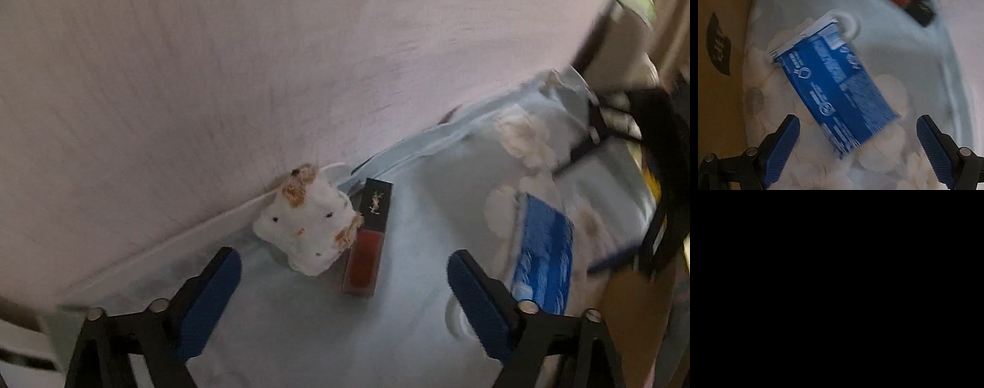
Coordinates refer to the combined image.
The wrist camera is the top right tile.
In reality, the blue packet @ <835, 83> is 59 mm wide.
